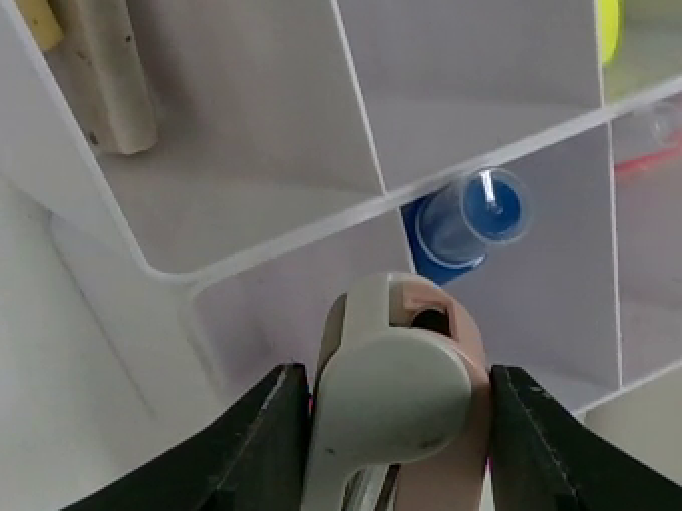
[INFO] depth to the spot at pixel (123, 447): 25.5 centimeters.
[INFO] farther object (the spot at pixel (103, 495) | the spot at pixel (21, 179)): The spot at pixel (21, 179).
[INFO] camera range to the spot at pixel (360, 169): 16.8 centimeters.
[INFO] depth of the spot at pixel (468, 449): 13.4 centimeters.
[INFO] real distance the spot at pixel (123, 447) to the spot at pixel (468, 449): 15.4 centimeters.
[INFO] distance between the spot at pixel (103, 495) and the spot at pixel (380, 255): 11.0 centimeters.
